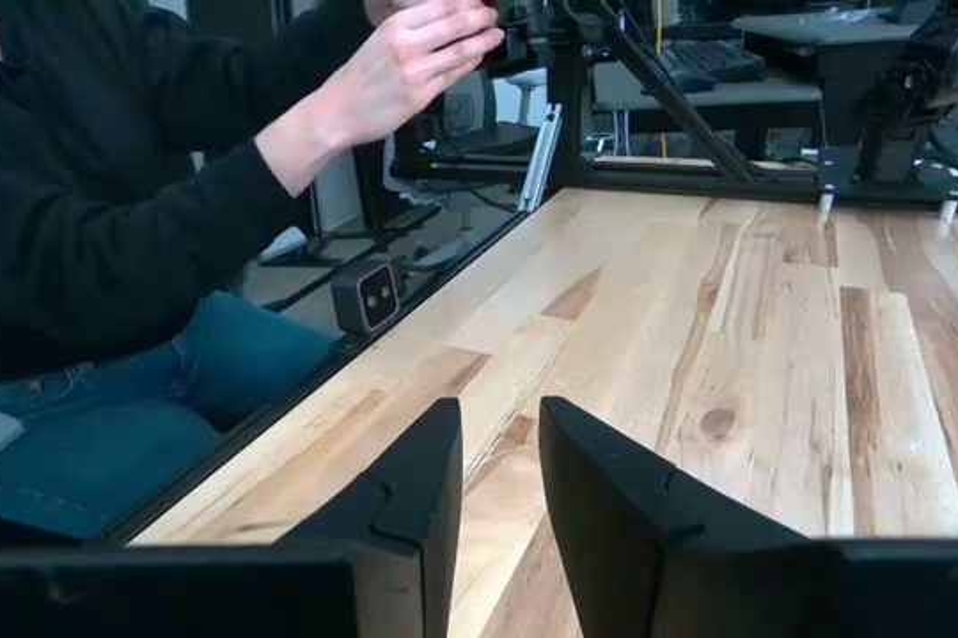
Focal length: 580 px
Moving straight along its axis, the tool tip reaches the level of the black sleeve at [6, 250] after 281 millimeters.
The TCP must translate sideways to align with the black sleeve at [6, 250], by 308 millimeters left.
